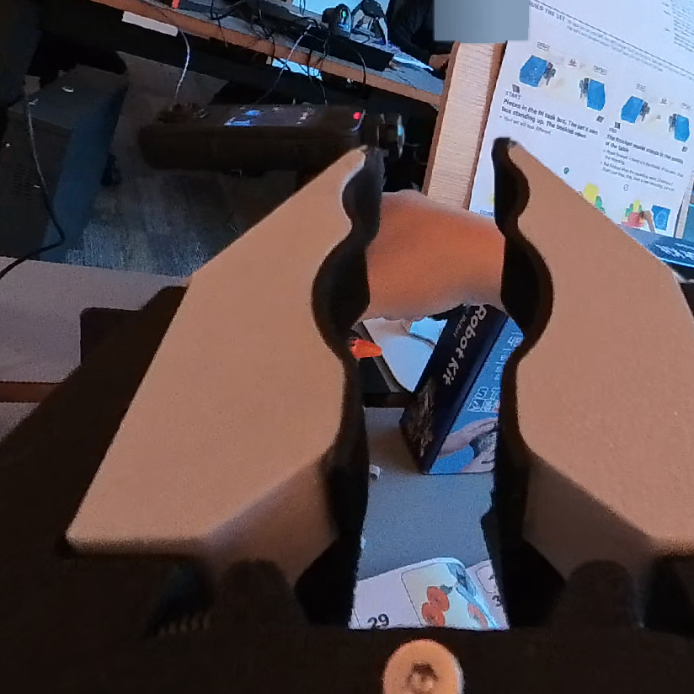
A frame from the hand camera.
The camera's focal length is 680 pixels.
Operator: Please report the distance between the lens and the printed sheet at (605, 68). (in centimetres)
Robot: about 56.0cm
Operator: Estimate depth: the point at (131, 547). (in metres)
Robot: about 0.072m
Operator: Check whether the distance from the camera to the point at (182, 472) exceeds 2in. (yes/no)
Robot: yes
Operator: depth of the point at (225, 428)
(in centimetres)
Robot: about 8.0cm
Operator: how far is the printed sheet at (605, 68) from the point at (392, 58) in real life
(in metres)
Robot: about 1.446m
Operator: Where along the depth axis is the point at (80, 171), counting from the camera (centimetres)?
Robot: about 173.6cm
